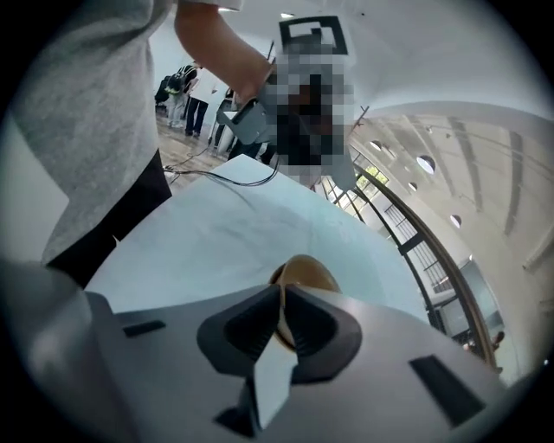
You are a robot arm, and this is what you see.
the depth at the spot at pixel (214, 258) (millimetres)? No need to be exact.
176 mm.
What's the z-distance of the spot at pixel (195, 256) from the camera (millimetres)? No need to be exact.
164 mm.
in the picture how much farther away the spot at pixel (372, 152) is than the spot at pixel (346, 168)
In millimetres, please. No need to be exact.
4544 mm.
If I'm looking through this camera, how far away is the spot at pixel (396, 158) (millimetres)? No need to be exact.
4052 mm.
